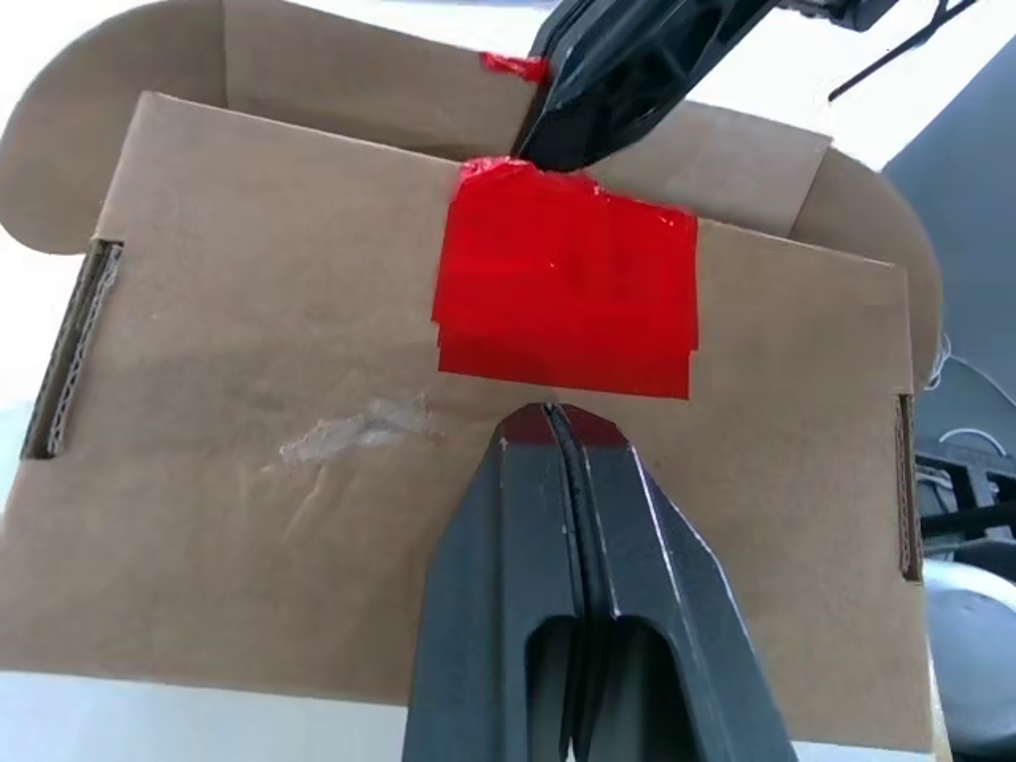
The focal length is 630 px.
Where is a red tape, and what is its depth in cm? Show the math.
Position in the image: (565, 289)
Endpoints: (441, 260), (696, 296)
Span in the image = sqrt((696 - 441)^2 + (296 - 260)^2) = 258 px
Actual span: about 4.9 cm
Depth = focal length * actual span / span in the image = 630 * 4.9 / 258 = 12.0 cm
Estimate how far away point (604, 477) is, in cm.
7.3
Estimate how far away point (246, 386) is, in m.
0.098
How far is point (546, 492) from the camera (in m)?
0.070
